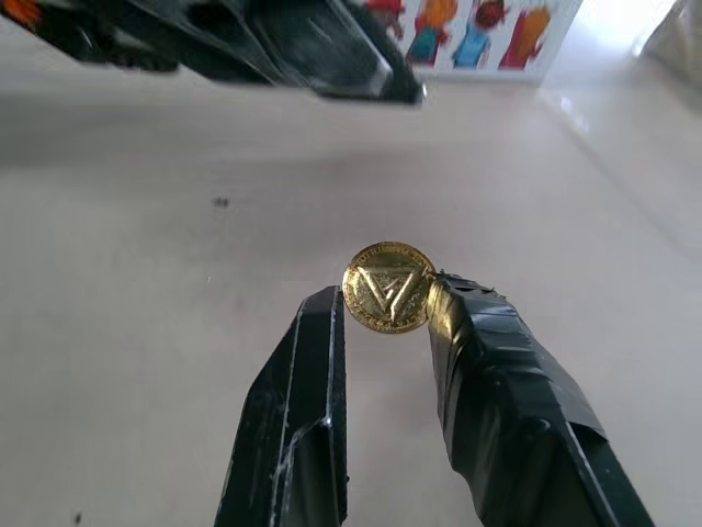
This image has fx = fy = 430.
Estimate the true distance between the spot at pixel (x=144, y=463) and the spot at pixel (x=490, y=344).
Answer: Looks like 9.4 cm.
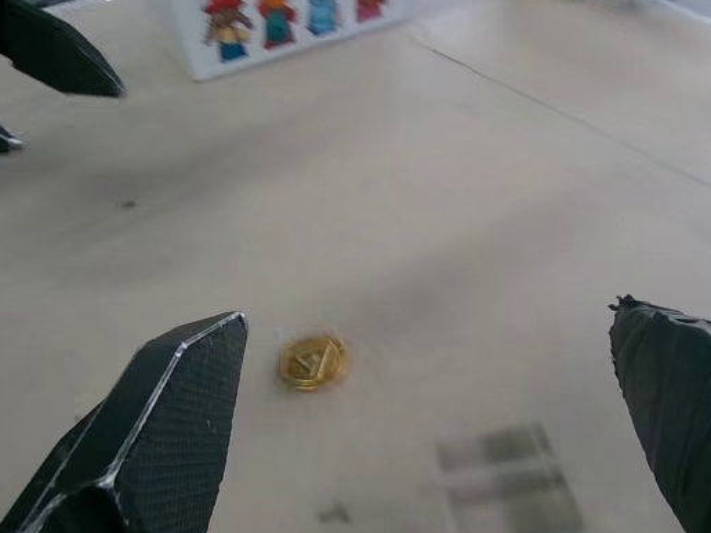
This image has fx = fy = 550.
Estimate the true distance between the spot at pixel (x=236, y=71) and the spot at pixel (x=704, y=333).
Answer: Looks like 37.7 cm.
